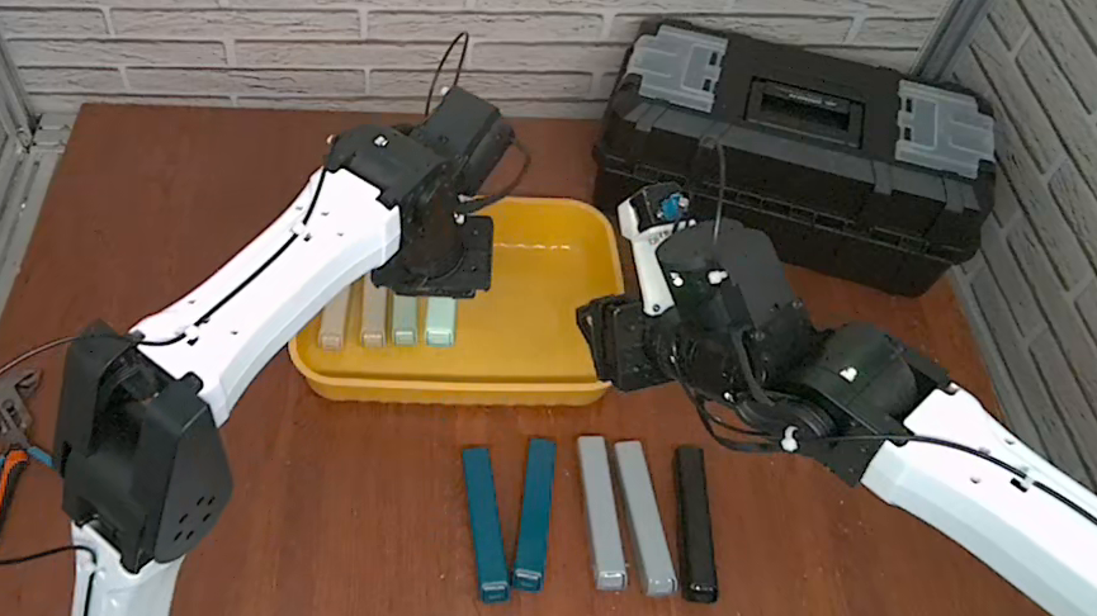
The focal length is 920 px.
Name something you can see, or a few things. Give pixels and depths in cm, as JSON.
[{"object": "black folding pruner", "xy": [691, 464], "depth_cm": 90.1}, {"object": "black plastic toolbox", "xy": [874, 176], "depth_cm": 95.7}]
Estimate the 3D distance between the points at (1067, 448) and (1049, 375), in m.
0.077
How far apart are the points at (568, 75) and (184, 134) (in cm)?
51.9
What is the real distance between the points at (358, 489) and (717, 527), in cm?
35.1
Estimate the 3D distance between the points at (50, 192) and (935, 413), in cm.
102.8
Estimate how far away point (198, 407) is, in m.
0.484
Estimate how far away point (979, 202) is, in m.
0.940
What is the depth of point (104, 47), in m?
1.183
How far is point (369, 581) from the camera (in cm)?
86.0
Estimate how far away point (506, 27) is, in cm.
115.3
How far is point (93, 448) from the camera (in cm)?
52.5
